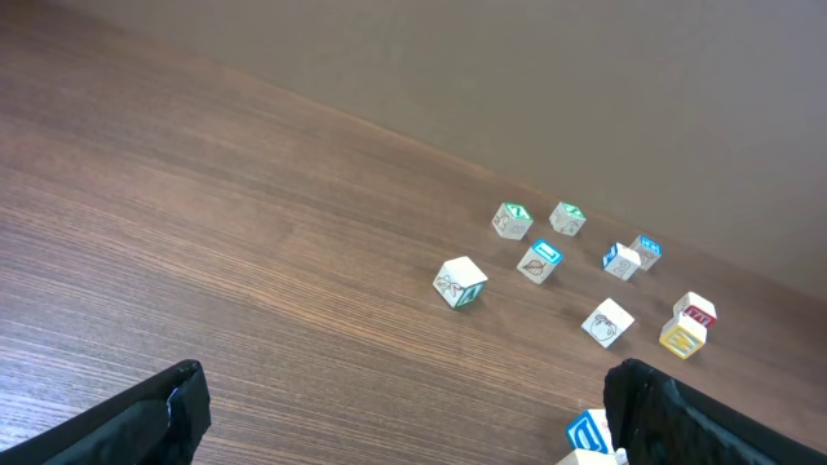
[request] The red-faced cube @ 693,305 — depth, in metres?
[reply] 0.468 m
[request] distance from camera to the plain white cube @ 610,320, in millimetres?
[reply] 390 mm
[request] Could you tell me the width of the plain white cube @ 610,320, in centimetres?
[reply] 3.8 cm
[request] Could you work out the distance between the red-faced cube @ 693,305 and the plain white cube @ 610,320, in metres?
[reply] 0.152 m
